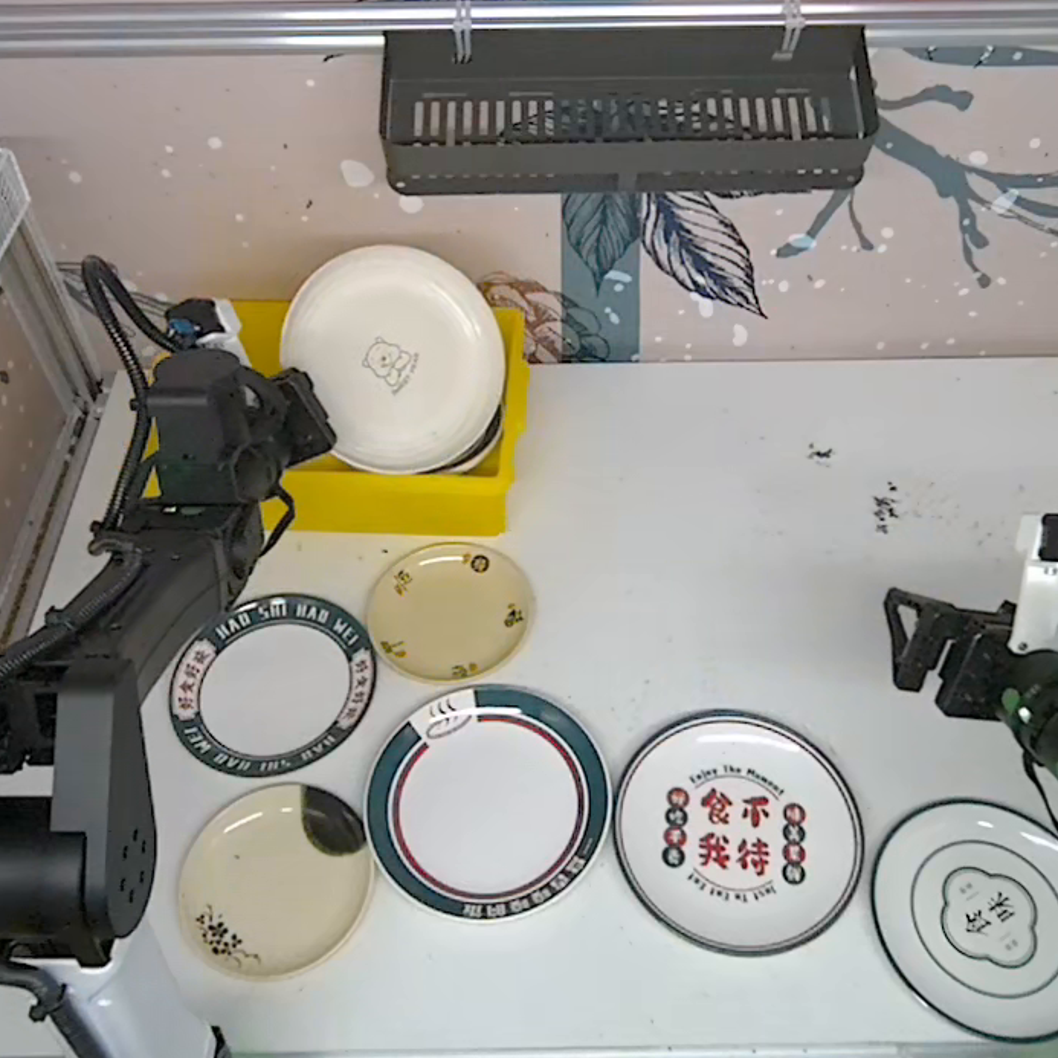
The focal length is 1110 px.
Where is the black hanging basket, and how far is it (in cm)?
(631, 110), 108.6 cm
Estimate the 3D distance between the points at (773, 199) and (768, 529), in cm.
33.6
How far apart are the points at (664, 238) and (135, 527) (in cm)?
67.6
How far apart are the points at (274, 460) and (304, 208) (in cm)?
41.2
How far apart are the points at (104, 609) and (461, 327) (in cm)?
50.4
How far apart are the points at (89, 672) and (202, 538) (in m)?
0.180
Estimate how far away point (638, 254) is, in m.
1.193
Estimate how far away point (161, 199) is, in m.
1.117
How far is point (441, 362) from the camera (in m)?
1.006
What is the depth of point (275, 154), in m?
1.090
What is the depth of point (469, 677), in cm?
99.1
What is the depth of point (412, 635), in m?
1.021
